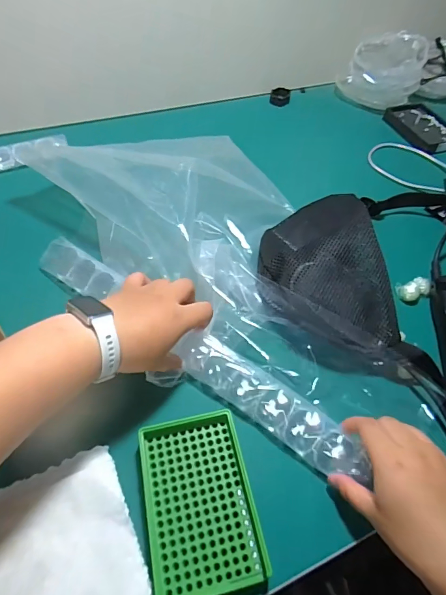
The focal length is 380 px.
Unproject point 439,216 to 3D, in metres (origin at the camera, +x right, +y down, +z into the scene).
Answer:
(0.322, -0.121, 0.562)

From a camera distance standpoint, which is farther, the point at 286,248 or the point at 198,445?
the point at 286,248

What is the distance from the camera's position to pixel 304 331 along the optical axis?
40.4 centimetres

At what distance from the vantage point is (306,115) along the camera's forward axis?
2.382ft

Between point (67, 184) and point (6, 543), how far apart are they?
39.6 centimetres

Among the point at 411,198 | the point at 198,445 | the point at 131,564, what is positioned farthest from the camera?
the point at 411,198

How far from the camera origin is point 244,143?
73.1 cm

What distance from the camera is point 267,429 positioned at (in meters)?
0.382

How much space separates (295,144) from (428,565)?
66.7 cm

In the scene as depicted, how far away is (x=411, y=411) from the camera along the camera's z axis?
37.4 cm

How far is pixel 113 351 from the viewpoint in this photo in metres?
0.300

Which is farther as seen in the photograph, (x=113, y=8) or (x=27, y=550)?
(x=113, y=8)

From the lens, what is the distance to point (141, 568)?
296mm

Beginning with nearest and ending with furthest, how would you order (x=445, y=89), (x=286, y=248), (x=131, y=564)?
(x=131, y=564)
(x=286, y=248)
(x=445, y=89)

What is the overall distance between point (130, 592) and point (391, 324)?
34.3 cm

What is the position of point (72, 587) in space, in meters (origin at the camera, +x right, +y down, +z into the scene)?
(-0.116, 0.223, 0.290)

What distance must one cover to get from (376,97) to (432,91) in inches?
5.29

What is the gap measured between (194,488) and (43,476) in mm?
137

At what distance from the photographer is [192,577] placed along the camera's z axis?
0.294 metres

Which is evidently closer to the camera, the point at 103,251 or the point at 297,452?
the point at 297,452

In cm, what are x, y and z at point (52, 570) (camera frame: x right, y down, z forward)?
(-13.4, 21.5, 29.7)

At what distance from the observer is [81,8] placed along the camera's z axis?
2.231 ft

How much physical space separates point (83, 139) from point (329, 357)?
0.560m
